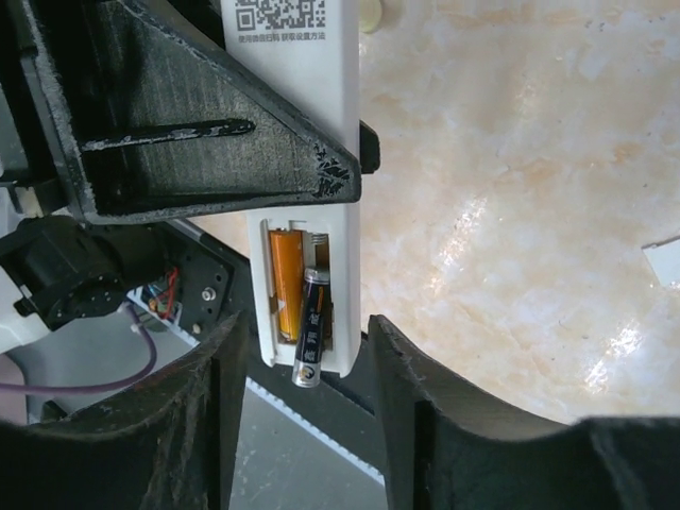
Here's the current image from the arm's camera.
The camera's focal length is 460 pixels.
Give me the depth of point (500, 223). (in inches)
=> I'd estimate 12.7 in.
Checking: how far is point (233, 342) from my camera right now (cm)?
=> It's roughly 12.0 cm from the lens.
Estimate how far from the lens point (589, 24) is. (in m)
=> The depth is 0.270 m.
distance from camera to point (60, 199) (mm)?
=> The camera is 132 mm from point (60, 199).
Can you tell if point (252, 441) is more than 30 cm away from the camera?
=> yep
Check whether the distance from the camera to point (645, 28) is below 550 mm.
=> yep
